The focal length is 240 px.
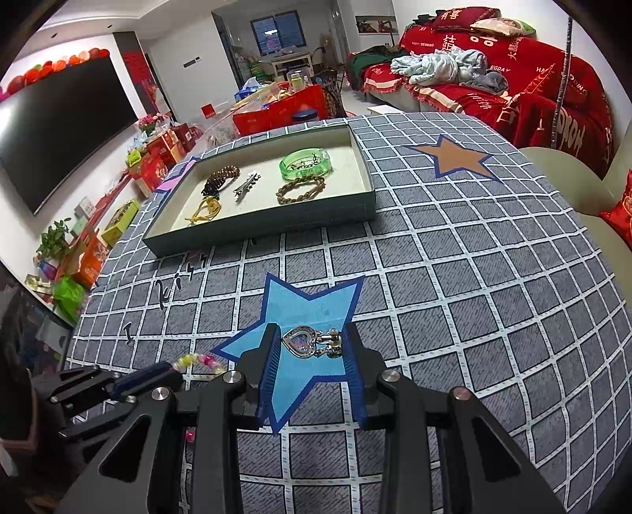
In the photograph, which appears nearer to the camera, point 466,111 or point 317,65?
point 466,111

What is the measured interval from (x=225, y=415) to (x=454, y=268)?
199mm

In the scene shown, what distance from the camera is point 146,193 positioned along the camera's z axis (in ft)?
5.965

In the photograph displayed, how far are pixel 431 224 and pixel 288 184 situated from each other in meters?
0.179

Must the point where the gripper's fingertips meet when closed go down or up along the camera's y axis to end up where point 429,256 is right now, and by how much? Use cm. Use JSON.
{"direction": "up", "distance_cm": 4.9}

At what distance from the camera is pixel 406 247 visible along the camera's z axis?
0.684ft

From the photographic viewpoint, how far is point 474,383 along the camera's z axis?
0.125 meters

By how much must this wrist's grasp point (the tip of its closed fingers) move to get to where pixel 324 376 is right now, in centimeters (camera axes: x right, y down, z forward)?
(0.9, 3.7, 2.7)

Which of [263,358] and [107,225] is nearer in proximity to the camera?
[263,358]

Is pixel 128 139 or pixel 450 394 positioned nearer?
pixel 450 394

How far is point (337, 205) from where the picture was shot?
8.79 inches

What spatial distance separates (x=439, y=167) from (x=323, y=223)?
194 mm

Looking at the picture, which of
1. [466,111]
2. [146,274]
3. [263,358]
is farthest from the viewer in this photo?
[466,111]

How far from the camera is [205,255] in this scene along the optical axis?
0.862 feet

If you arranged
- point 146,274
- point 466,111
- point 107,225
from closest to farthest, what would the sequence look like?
point 146,274
point 466,111
point 107,225

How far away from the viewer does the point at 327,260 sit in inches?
8.62

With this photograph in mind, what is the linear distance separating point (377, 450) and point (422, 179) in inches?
11.37

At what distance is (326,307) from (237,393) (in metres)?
0.124

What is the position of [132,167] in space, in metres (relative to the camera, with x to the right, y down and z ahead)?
(-1.738, -1.005, 1.758)

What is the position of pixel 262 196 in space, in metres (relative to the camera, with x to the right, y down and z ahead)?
(-0.061, -0.096, 0.303)

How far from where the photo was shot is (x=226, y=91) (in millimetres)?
3466

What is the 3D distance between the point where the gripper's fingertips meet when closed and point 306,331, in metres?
0.007

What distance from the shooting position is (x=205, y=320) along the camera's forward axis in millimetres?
207

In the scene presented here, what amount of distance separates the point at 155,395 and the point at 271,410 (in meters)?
0.105

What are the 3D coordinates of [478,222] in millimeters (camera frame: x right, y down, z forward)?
(177, -50, 206)

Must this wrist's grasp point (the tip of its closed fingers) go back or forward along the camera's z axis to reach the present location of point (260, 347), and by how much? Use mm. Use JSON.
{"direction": "back", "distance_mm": 32}

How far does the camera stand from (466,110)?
0.767 metres
